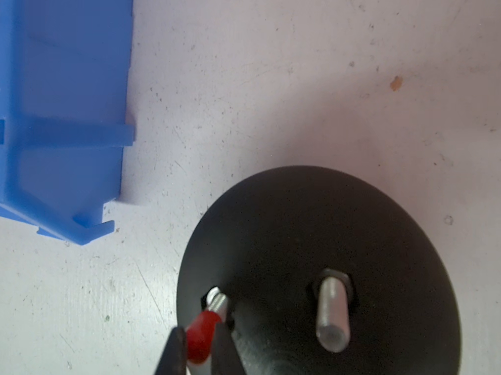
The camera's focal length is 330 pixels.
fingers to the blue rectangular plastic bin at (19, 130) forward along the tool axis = 9.0 centimetres
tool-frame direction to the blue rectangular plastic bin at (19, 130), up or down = Up
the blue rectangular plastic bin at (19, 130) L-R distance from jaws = Left 9.3 centimetres
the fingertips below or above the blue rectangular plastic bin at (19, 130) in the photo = Below
